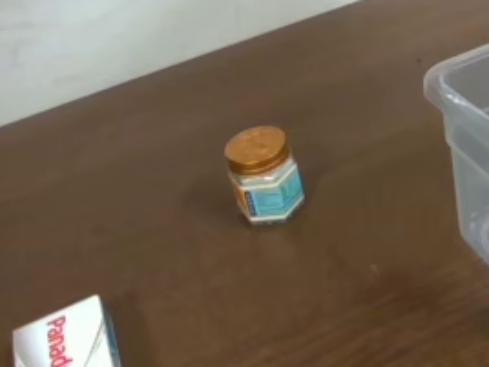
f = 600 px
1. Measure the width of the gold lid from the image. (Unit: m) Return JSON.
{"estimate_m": 0.037}
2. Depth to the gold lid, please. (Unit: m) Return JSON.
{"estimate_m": 0.369}
